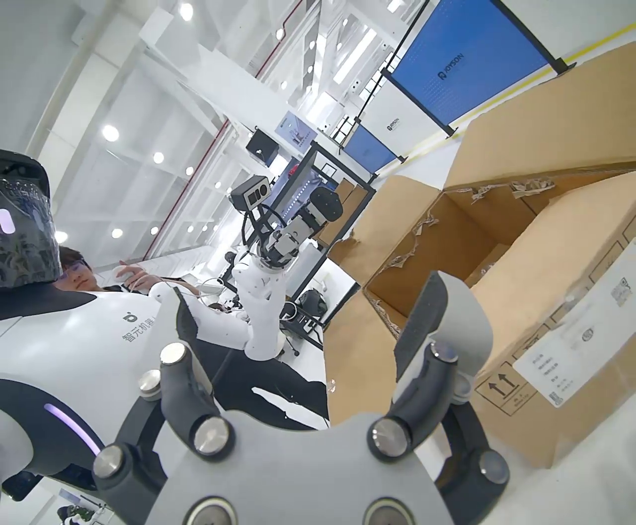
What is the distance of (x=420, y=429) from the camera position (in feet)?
0.19

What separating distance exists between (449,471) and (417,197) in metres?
0.49

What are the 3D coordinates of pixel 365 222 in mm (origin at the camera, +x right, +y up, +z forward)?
(118, 88, 533)

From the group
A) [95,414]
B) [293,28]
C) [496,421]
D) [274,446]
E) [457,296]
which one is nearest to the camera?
[274,446]

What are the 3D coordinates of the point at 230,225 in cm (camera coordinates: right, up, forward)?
(-217.3, 97.9, 637.2)

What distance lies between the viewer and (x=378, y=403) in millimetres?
245

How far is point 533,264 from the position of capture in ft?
0.67

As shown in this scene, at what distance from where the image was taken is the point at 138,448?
0.07 metres

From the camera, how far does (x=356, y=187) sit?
3.555 feet

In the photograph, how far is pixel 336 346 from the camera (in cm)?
39.8

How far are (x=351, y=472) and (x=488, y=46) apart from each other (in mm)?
2957

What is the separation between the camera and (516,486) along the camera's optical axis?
0.23 meters

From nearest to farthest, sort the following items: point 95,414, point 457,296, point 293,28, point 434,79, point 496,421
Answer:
point 457,296, point 496,421, point 95,414, point 434,79, point 293,28

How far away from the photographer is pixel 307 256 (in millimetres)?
1128

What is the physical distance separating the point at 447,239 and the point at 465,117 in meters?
3.20

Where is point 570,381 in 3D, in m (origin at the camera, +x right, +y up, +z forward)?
(0.214, -0.096, 0.184)

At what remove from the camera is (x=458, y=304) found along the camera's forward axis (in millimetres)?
77

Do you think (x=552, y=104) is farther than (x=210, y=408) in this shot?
Yes

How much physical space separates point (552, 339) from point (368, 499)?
0.20m

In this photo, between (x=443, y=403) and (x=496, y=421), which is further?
(x=496, y=421)

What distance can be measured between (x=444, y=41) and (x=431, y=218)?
8.791ft

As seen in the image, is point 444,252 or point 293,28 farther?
point 293,28
